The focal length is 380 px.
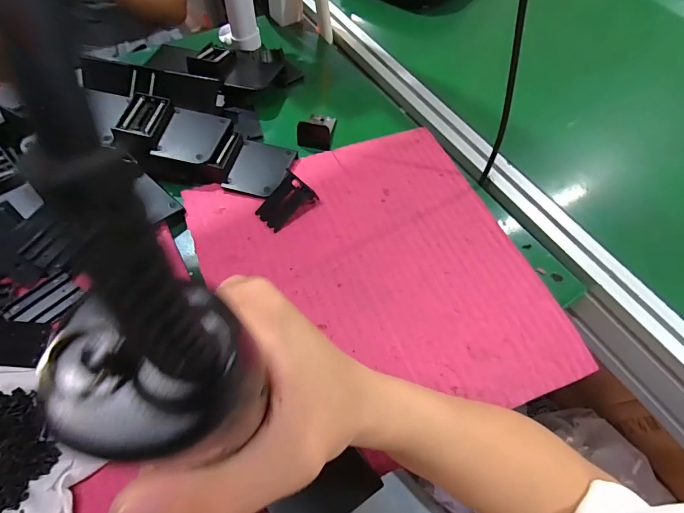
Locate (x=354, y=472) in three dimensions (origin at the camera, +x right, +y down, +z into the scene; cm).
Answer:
(0.8, 15.1, 27.0)

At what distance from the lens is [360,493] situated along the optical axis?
0.27 metres

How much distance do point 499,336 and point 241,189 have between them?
0.955ft

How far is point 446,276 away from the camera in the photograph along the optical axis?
37.2cm

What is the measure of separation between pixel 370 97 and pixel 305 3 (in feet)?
0.73

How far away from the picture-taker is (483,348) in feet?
1.11

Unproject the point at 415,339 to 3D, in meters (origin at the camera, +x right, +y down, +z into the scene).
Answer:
(0.064, 0.073, 0.339)

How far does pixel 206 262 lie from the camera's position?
0.36 m

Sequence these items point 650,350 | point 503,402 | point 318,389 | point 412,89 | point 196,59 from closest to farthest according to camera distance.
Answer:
point 318,389 < point 503,402 < point 650,350 < point 196,59 < point 412,89

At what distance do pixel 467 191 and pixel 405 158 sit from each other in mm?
80

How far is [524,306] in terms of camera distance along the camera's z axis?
360 millimetres

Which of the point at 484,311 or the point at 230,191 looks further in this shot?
the point at 230,191

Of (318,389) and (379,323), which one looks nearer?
(318,389)

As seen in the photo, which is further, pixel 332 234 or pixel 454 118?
pixel 454 118

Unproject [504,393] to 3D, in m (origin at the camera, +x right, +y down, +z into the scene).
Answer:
(0.138, 0.117, 0.327)

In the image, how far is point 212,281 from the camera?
35.2 cm

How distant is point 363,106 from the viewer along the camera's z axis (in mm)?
512

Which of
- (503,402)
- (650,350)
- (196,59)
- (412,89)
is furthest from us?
(412,89)

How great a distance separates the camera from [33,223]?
355mm

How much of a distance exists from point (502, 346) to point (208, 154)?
0.34 metres

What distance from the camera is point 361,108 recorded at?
509mm

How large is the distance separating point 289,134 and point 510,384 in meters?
0.37

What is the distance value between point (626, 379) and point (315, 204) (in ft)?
1.23
